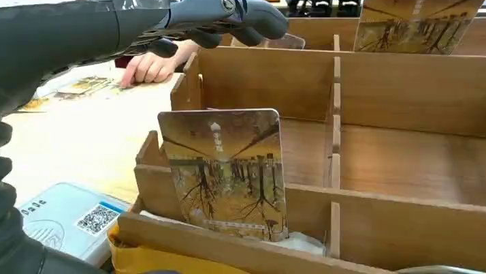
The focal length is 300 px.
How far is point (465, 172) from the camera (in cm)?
16.3
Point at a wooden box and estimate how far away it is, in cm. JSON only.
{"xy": [389, 114], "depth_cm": 19.0}
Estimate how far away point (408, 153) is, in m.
0.178
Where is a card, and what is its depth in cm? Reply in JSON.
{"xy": [222, 146], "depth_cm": 12.6}
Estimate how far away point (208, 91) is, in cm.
22.8
